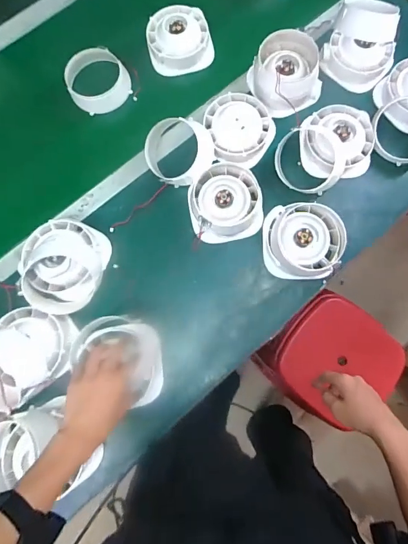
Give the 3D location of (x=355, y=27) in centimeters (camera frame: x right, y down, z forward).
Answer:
(30.0, -48.3, 65.2)

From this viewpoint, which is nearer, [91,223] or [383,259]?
[91,223]

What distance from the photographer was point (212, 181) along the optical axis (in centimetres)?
68.1

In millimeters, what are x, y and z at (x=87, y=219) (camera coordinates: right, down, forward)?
(-219, -111, 745)

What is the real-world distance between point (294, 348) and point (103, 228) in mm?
560

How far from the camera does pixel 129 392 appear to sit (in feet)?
2.038

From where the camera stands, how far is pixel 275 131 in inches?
28.62

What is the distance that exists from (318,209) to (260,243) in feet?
0.406

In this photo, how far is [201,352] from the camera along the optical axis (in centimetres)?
70.7

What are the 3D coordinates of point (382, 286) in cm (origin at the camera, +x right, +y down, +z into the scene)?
(66.6, 3.7, 136.9)

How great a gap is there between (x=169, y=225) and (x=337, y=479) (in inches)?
43.63

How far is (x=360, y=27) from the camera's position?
0.650m

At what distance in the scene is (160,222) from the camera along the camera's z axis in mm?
731

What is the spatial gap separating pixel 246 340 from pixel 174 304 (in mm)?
147

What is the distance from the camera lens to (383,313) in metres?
1.381

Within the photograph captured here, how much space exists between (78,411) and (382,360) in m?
0.714

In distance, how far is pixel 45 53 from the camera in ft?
2.776

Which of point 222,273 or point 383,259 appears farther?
point 383,259

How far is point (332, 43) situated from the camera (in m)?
0.684

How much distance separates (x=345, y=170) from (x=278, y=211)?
150 mm
